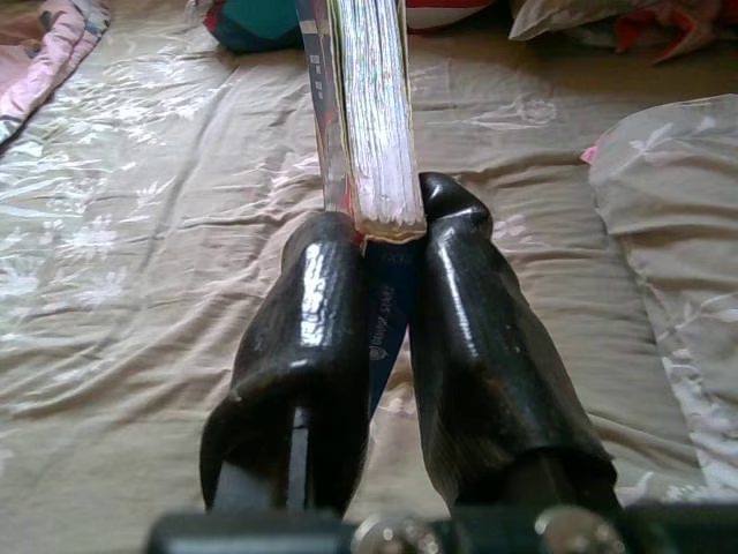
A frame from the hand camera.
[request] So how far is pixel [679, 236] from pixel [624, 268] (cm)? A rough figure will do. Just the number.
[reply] 9
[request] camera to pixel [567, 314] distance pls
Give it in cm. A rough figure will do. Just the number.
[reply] 47
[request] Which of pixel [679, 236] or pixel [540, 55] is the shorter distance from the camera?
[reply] pixel [679, 236]
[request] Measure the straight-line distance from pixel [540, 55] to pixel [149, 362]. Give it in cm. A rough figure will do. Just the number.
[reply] 81
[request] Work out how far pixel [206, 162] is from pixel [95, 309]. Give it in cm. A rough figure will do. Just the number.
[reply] 29
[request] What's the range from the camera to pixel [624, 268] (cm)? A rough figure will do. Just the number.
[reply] 50
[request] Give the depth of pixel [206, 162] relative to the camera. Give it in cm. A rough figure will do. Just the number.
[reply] 71
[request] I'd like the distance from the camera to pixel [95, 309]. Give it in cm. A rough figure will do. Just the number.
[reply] 53
